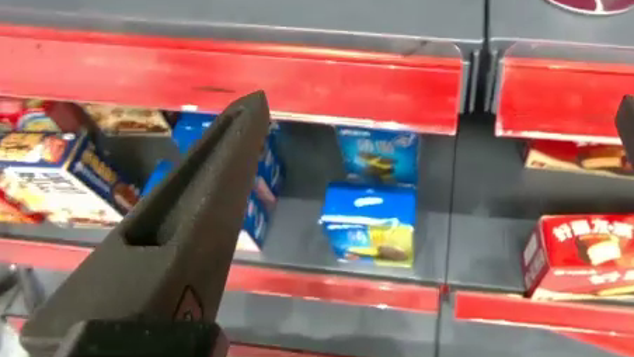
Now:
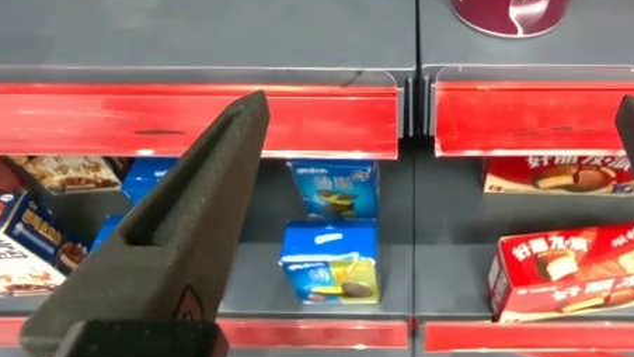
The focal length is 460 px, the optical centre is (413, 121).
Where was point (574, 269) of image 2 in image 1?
[616, 255]
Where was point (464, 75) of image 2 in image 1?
[537, 52]
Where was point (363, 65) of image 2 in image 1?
[429, 34]
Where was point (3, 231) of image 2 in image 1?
[65, 168]
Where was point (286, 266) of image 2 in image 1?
[326, 225]
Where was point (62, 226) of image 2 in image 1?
[117, 168]
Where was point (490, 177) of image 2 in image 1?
[533, 152]
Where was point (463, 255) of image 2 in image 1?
[501, 228]
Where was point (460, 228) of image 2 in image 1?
[499, 201]
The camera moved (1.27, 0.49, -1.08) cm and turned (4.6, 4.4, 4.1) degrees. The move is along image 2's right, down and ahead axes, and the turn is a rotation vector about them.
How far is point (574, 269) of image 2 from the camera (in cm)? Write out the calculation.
In image 1: (616, 255)
Lens distortion: small
Corrected for the turn = (616, 255) rotated by (-4.6, -4.4, -4.1) degrees = (590, 277)
Parallax in x = 590 - 574 = 16 px
Pixels from centre = 590 - 413 = 177 px
Depth = (focal length × move right - pixels from centre × move ahead) / parallax = (460 × 1.27 - 177 × (-1.08)) / 16 = (584.2 - (-191.16)) / 16 = 775.36 / 16 = 48.5 cm
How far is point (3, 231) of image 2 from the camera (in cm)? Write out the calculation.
In image 1: (65, 168)
Lens distortion: small
Corrected for the turn = (65, 168) rotated by (-4.6, -4.4, -4.1) degrees = (6, 238)
Parallax in y = 238 - 231 = 7 px, too small to triangulate
Depth ≈ 45.3 cm
